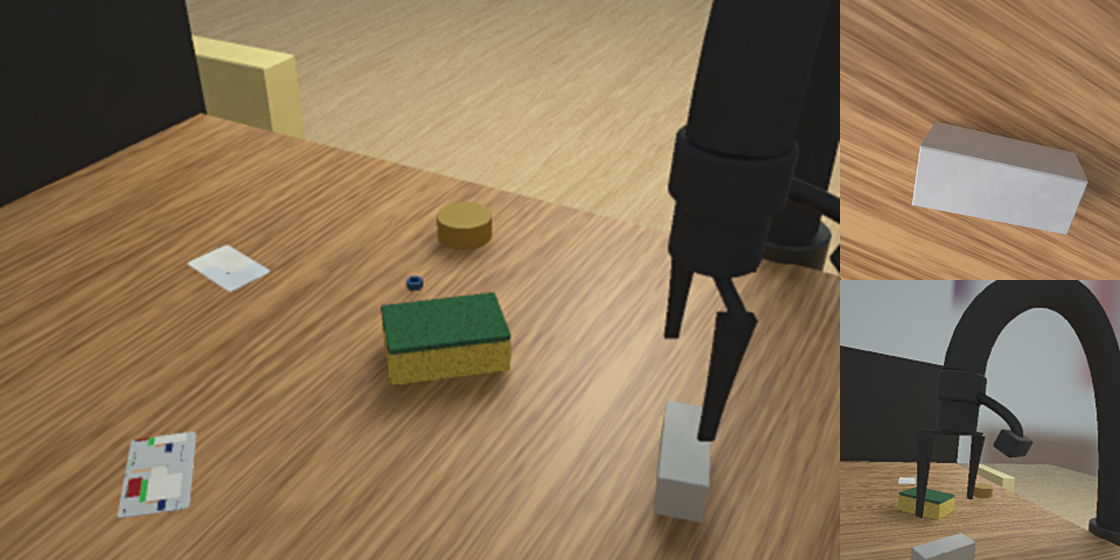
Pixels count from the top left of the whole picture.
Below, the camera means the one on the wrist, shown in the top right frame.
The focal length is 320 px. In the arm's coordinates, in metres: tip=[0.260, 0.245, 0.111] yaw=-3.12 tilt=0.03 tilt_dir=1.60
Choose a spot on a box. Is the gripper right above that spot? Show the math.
Box: at (998, 178)
Spot straight below the gripper: (993, 203)
Error right in the image ≈ 0.003 m
Error up in the image ≈ 0.015 m
Image right, in the arm's axes = (cos(yaw), sin(yaw)) = (cos(-3.12), sin(-3.12)) = (-1.000, -0.022)
Image up, in the arm's axes = (-sin(yaw), cos(yaw)) = (0.022, -1.000)
Move = error right · image right + error up · image up = 0.003 · (-1.000, -0.022) + 0.015 · (0.022, -1.000) = (-0.003, -0.015) m
Goal = tip + move = (0.260, 0.245) + (-0.003, -0.015) = (0.257, 0.230) m
Distance to move = √((-0.003)² + (-0.015)²) = 0.015 m
Lined up (within 0.02 m)? 0.015 < 0.02, so yes
